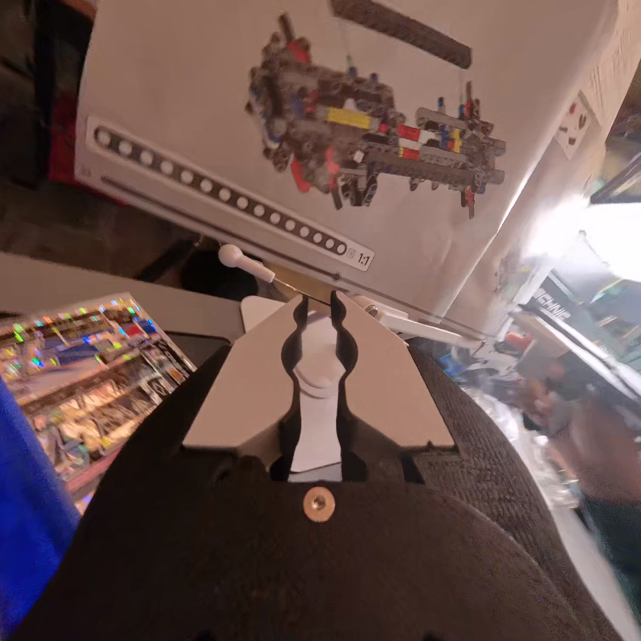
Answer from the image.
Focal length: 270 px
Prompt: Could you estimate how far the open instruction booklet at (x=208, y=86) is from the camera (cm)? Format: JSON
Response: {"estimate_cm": 10.0}

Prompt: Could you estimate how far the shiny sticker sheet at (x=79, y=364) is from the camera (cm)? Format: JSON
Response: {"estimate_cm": 20.3}

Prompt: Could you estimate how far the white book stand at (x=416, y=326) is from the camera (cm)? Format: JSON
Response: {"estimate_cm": 20.2}

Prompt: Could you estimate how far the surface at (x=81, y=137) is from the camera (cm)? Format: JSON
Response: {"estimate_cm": 9.5}

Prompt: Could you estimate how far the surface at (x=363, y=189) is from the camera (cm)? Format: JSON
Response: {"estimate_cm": 14.3}

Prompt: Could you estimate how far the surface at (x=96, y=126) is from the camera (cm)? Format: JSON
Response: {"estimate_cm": 9.5}

